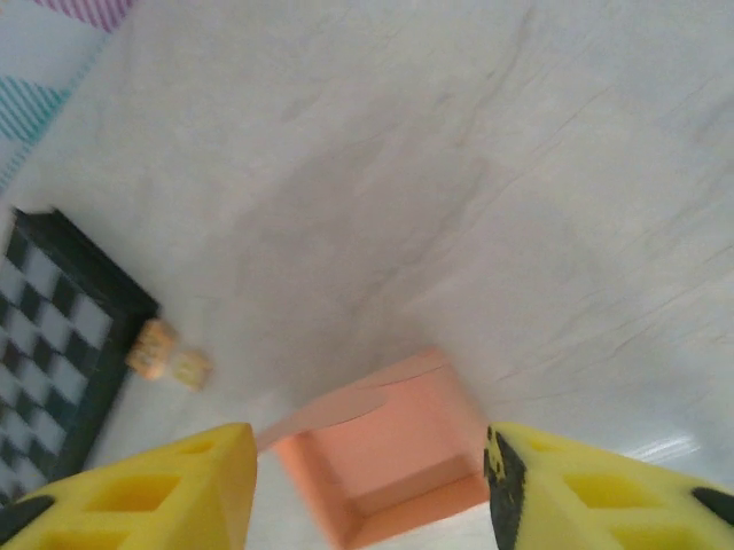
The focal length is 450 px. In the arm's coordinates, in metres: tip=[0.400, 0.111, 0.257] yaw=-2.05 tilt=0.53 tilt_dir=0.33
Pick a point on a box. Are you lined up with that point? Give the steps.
Box: pixel (396, 453)
Spot straight below the gripper: (501, 292)
Gap right in the picture ≈ -0.081 m
Gap up in the picture ≈ -0.135 m
Picture right, in the arm's axes = (cos(yaw), sin(yaw)) = (cos(-2.05), sin(-2.05)) = (-0.461, -0.887)
Picture up, in the arm's axes = (-sin(yaw), cos(yaw)) = (0.887, -0.461)
Move = gap right × picture right + gap up × picture up = -0.081 × (-0.461, -0.887) + (-0.135) × (0.887, -0.461) = (-0.082, 0.134) m
New position = tip + move = (0.400, 0.111) + (-0.082, 0.134) = (0.318, 0.245) m
Length of the move = √((-0.082)² + 0.134²) = 0.157 m
Lined up (within 0.02 m)? 0.157 ≥ 0.02, so no
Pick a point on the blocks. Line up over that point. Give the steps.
Blocks: pixel (154, 350)
Spot straight below the gripper: (501, 292)
Gap right in the picture ≈ -0.325 m
Gap up in the picture ≈ -0.069 m
Picture right, in the arm's axes = (cos(yaw), sin(yaw)) = (cos(-2.05), sin(-2.05)) = (-0.461, -0.887)
Picture up, in the arm's axes = (-sin(yaw), cos(yaw)) = (0.887, -0.461)
Move = gap right × picture right + gap up × picture up = -0.325 × (-0.461, -0.887) + (-0.069) × (0.887, -0.461) = (0.089, 0.320) m
New position = tip + move = (0.400, 0.111) + (0.089, 0.320) = (0.489, 0.431) m
Length of the move = √(0.089² + 0.320²) = 0.332 m
Lined up before the move (within 0.02 m)? 0.332 ≥ 0.02, so no
